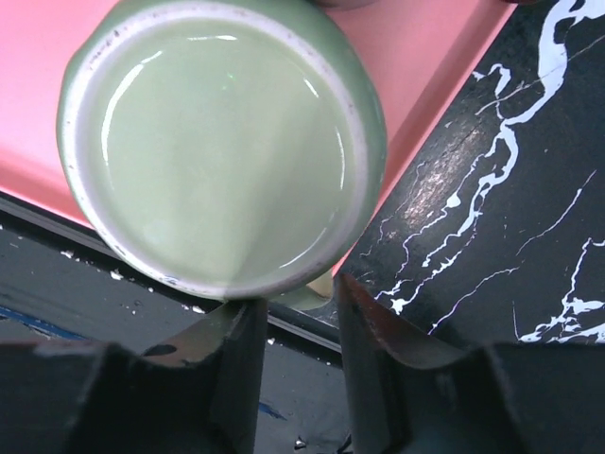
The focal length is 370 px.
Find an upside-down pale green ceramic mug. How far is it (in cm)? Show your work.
Location: (223, 151)
Edges: (59, 149), (386, 149)
Apparent size = 386 − 59 = 327 px
Real size ≈ 7.6 cm
Depth = focal length × real size / apparent size = 370 × 7.6 / 327 = 8.6 cm
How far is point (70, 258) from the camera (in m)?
0.206
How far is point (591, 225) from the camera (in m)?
0.191
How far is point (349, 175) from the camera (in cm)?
8.7
